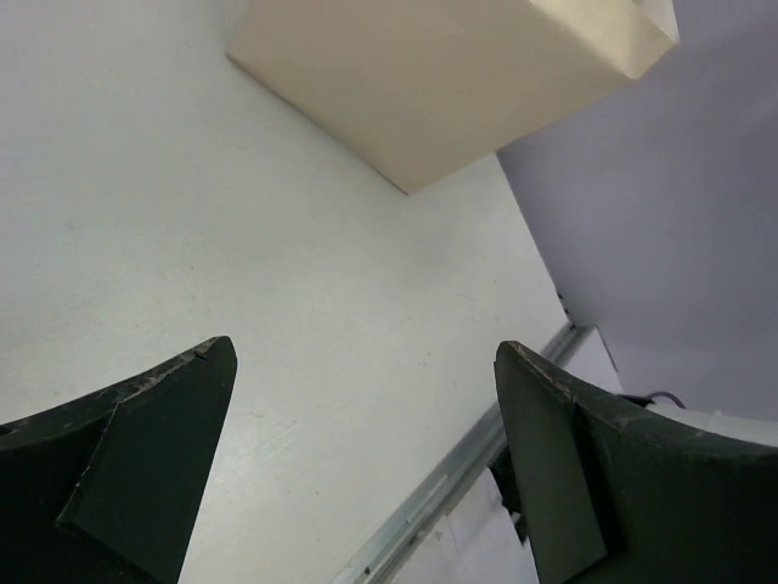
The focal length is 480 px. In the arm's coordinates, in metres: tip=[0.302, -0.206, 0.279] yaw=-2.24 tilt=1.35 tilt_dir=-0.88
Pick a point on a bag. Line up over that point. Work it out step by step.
Bag: pixel (426, 85)
Spot straight below the gripper: (124, 424)
Error right in the image ≈ 0.158 m
Error up in the image ≈ 0.303 m
Image right, in the arm's axes = (cos(yaw), sin(yaw)) = (cos(-2.24), sin(-2.24)) = (-0.620, -0.784)
Image up, in the arm's axes = (-sin(yaw), cos(yaw)) = (0.784, -0.620)
Move = error right · image right + error up · image up = 0.158 · (-0.620, -0.784) + 0.303 · (0.784, -0.620) = (0.140, -0.312) m
Goal = tip + move = (0.302, -0.206) + (0.140, -0.312) = (0.442, -0.518) m
Length of the move = √(0.140² + (-0.312)²) = 0.342 m
Already lined up (within 0.02 m)? 0.342 ≥ 0.02, so no
